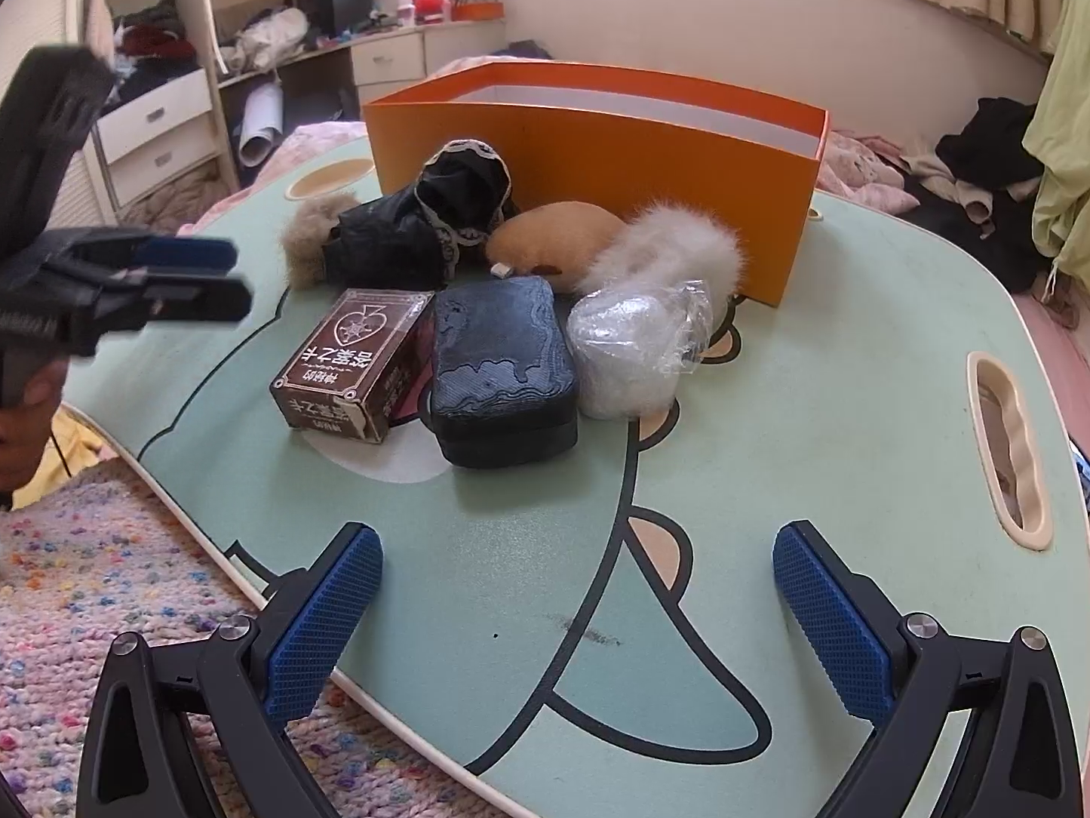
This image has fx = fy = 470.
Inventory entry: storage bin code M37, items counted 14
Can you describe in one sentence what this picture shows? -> A gripper with blue pads reaches over a pale green table holding a small cluster of objects, including a card box, a dark case and fluffy items, in front of an open orange box in a cluttered room.
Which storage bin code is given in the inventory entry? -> The storage bin code is M37.
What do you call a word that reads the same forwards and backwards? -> A word that reads the same in both directions is called a palindrome.
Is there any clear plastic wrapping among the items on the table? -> Yes, there is.
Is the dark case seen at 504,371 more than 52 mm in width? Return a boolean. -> false
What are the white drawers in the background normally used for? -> Storing belongings
